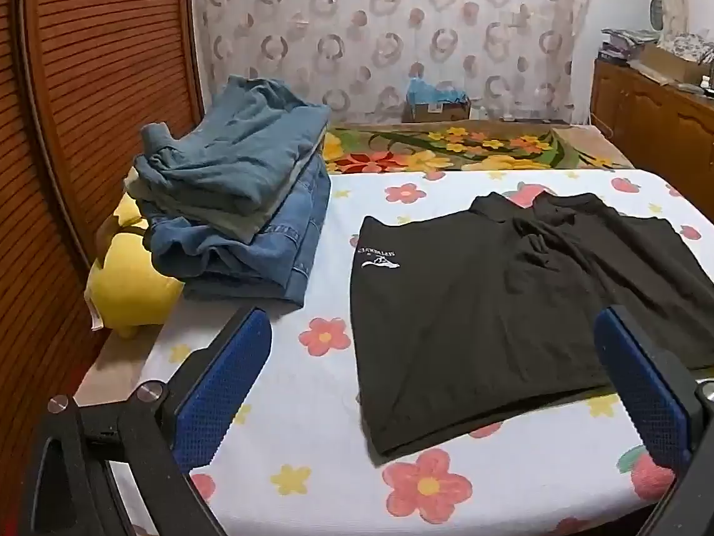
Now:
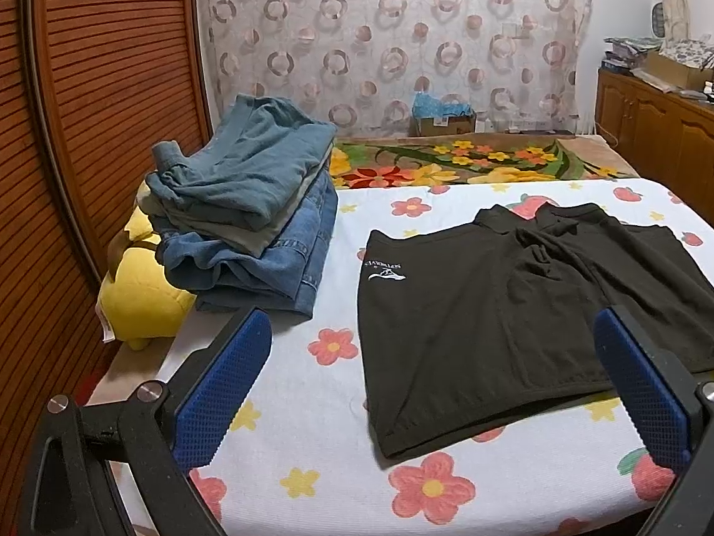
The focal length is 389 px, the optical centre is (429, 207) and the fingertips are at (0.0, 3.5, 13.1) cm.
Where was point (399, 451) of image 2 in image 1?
[394, 447]
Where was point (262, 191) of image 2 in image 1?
[253, 174]
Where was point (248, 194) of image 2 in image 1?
[239, 178]
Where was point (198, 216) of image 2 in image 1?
[186, 200]
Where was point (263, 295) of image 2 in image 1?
[253, 283]
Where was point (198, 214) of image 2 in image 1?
[186, 199]
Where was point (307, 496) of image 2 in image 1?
[298, 493]
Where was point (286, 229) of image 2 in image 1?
[277, 214]
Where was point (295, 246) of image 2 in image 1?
[287, 232]
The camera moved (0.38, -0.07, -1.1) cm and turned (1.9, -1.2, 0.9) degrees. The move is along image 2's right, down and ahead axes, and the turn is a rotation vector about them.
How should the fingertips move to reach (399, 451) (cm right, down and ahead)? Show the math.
In image 1: (394, 447)
Lens distortion: too large to triangulate
Depth by eye ≈ 21.3 cm
Right of the camera ≈ -1.9 cm
Down from the camera ≈ 15.6 cm
Offset = (right, down, depth) − fingertips = (-1.9, 15.6, 21.3) − (0.0, 3.5, 13.1) = (-1.9, 12.1, 8.2) cm
Between the fingers? no
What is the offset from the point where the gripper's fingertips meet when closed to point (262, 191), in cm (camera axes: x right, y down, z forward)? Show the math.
In image 1: (253, 174)
Lens distortion: small
With the camera's turn undone = (253, 174) rotated by (-1.9, 1.2, -0.9) degrees = (263, 190)
Parallax in x = 263 − 262 = 1 px, too small to triangulate
Depth by eye ≈ 29.9 cm
Right of the camera ≈ -13.8 cm
Down from the camera ≈ -1.3 cm
Offset = (right, down, depth) − fingertips = (-13.8, -1.3, 29.9) − (0.0, 3.5, 13.1) = (-13.8, -4.8, 16.8) cm
Between the fingers? no
